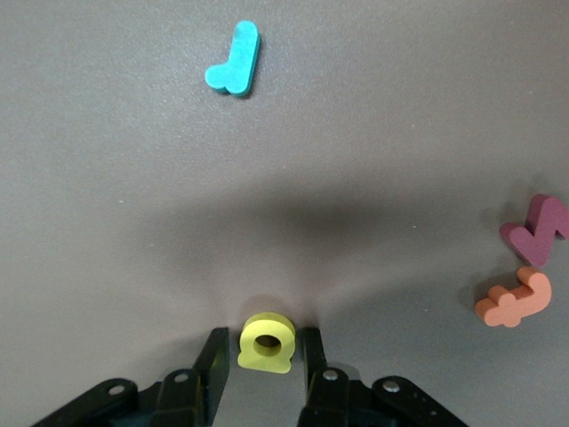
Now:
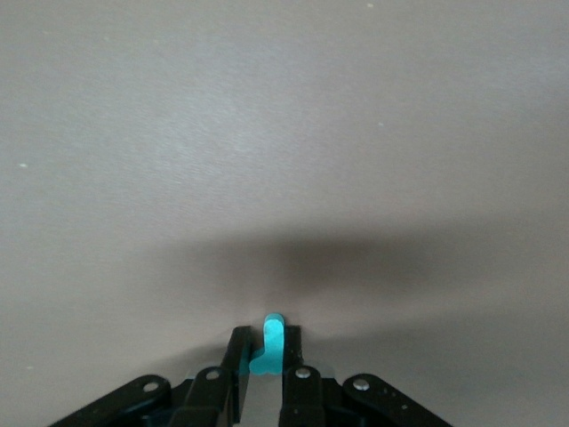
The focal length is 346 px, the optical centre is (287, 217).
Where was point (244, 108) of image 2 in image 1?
out of view
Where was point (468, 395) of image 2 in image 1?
[493, 97]
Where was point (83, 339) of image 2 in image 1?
[21, 75]
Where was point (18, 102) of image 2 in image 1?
out of view
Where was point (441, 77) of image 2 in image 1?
out of view
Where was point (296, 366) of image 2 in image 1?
on the gripper
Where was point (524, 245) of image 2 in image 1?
out of view
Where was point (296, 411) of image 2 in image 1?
on the gripper
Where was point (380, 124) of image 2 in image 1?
out of view
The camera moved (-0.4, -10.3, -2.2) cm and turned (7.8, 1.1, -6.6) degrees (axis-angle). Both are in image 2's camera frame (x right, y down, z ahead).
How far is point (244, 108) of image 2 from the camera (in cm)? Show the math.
Same point in image 1: out of view, so can't triangulate
Depth by eye: about 14.9 cm
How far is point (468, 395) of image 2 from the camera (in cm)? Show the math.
Same point in image 1: (493, 97)
Lens distortion: small
Without the rotation = (493, 97) rotated by (-7.8, -1.1, 6.6) degrees = (487, 171)
Shift in y = 171 - 395 = -224 px
Pixels from centre = 171 - 217 = -46 px
Depth = (focal length * move down - pixels from centre * move ahead) / shift = (346 * (-10.3) - (-46) * (-2.2)) / (-224) = (-3563.8 - 101.2) / (-224) = -3665 / (-224) = 16.4 cm
